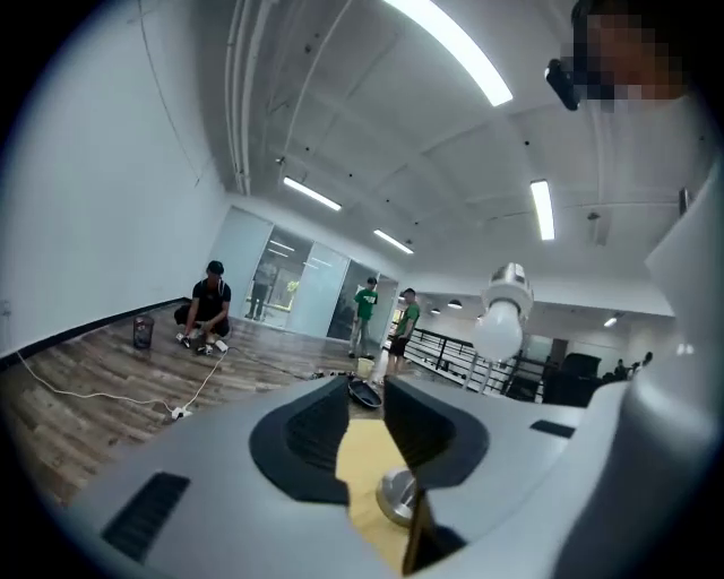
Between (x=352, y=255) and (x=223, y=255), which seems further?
(x=352, y=255)

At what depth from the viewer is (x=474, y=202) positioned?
2984 mm

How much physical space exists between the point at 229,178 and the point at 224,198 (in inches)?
20.09

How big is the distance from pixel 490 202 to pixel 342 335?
486.8 centimetres

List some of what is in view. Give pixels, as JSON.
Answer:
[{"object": "bulb", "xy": [498, 328]}]

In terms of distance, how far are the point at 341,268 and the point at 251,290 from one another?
2396mm

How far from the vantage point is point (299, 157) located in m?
2.966

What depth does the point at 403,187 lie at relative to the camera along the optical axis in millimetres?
3398

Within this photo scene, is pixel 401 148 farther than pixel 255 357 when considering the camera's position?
Yes

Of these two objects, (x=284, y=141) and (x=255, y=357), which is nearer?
(x=255, y=357)

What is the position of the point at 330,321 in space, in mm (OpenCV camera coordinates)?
(-913, 849, 4668)

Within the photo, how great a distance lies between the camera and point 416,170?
2795mm

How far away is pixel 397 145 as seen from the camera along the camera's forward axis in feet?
7.818

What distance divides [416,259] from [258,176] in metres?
5.233

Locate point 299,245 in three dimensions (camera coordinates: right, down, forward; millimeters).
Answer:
(-1667, -1174, 4197)

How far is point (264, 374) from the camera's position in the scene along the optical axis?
1.736 meters

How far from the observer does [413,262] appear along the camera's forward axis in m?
5.627

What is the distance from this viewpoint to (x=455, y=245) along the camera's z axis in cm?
438.5
